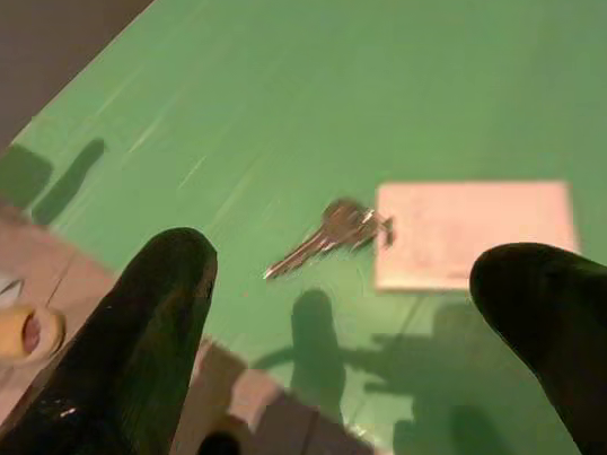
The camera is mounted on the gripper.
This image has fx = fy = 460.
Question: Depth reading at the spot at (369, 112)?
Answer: 21.2 cm

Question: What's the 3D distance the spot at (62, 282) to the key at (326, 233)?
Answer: 77.3 cm

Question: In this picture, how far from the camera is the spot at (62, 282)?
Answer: 81.8 cm

